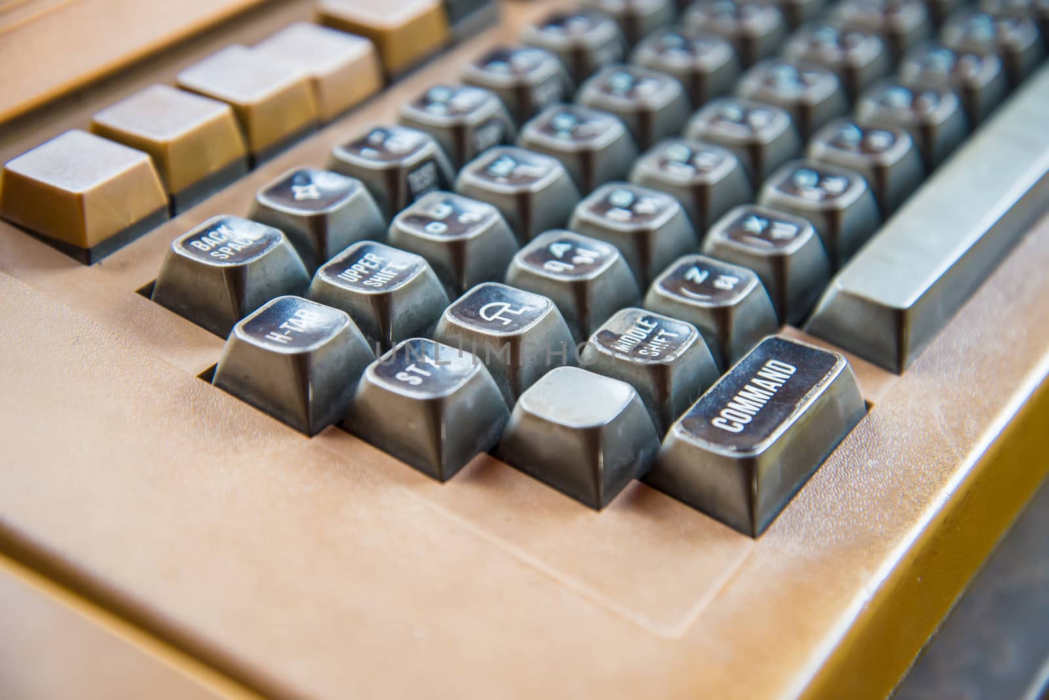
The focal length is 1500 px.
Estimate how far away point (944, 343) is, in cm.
20.7
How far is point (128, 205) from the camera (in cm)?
21.4
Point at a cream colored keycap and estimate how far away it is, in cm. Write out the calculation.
Location: (330, 64)
Edge pixels: (275, 33), (377, 91)
Span in pixels = sqrt((377 - 275)**2 + (91 - 33)**2) = 117 px
Actual span ~ 1.9 cm
Distance = focal length * actual span / span in pixels = 1500 * 1.9 / 117 = 24.4 cm
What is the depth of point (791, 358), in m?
0.196
